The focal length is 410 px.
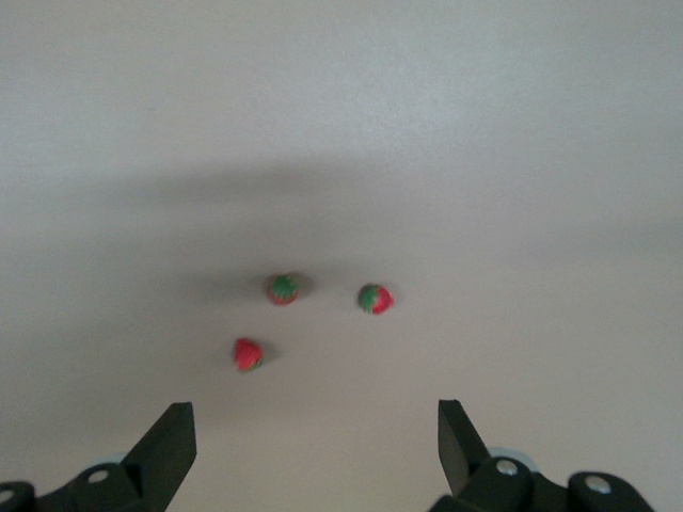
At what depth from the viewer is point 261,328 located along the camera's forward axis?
46.0 centimetres

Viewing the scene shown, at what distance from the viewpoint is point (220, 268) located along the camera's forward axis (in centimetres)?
43.9

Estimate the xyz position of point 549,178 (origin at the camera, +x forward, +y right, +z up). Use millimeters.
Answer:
(420, 209, 81)

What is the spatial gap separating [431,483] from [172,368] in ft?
1.162

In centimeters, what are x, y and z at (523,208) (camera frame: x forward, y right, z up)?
(42.8, 18.7, 5.1)

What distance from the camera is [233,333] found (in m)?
0.462

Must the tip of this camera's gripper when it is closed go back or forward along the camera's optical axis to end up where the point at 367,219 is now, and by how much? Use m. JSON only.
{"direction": "forward", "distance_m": 0.264}

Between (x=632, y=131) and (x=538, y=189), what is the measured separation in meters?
0.105

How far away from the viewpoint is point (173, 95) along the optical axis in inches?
15.28

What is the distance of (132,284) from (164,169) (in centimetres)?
13.1

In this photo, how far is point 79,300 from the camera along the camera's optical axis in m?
0.445

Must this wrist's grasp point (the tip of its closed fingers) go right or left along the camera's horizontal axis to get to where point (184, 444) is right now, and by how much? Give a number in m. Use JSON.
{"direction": "left", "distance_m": 0.044}

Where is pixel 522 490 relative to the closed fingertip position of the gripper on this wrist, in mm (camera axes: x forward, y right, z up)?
(-68, 52, 5)

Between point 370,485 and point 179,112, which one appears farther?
point 370,485

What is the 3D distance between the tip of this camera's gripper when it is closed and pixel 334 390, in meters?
0.336

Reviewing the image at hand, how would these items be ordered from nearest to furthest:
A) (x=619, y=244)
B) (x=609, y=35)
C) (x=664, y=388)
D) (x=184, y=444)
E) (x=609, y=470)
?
(x=184, y=444)
(x=609, y=35)
(x=619, y=244)
(x=664, y=388)
(x=609, y=470)

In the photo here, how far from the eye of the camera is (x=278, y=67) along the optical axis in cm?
38.3

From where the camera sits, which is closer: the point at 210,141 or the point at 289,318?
the point at 210,141

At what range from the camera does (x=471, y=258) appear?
44.3 cm

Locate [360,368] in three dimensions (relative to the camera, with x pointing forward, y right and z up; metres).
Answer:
(0.478, 0.018, -0.128)

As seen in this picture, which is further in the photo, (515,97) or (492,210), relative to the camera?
(492,210)

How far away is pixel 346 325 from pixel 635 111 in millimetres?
365

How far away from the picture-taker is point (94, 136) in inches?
15.60

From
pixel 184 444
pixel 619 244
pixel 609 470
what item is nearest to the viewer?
pixel 184 444

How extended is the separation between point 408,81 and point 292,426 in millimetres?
406

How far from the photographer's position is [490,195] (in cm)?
42.3

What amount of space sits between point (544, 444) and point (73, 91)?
65.5cm
